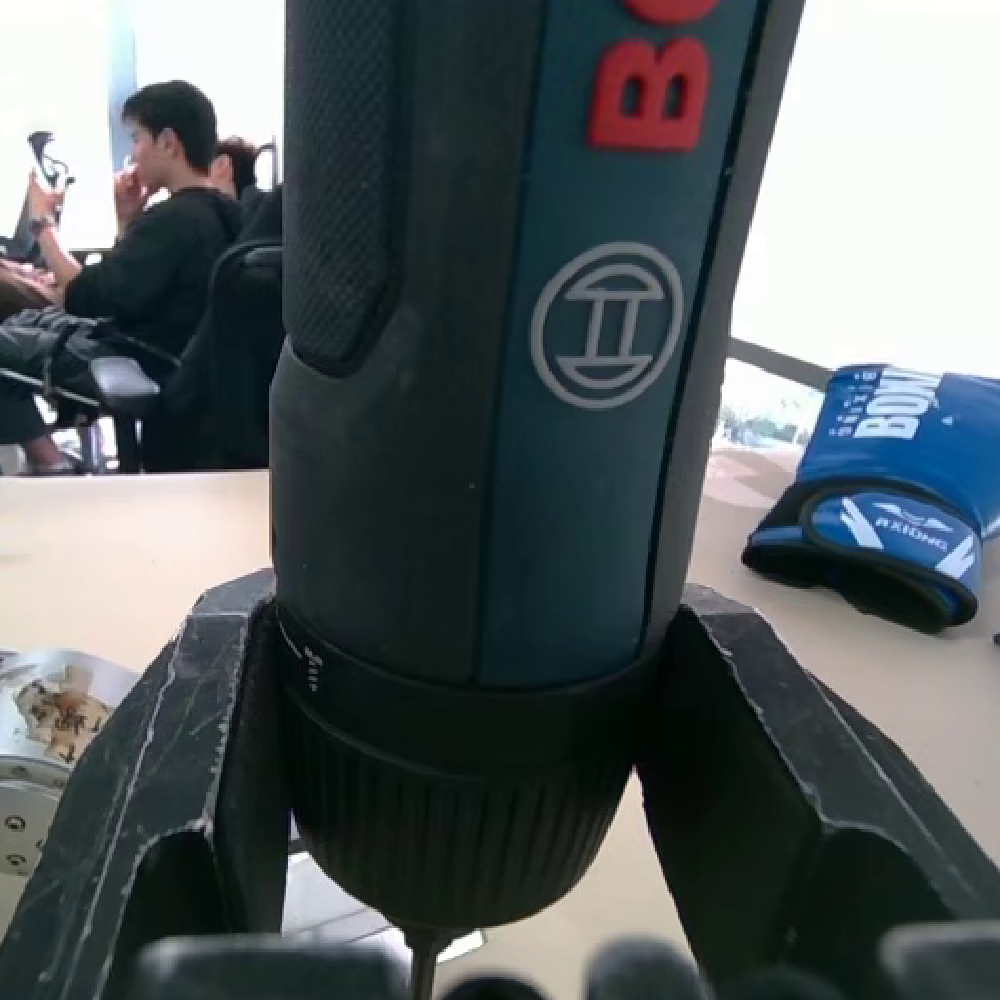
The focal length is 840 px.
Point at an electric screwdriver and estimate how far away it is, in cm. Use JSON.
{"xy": [525, 177], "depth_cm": 5.4}
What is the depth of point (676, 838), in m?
0.08
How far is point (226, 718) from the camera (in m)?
0.06
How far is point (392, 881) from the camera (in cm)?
8.0
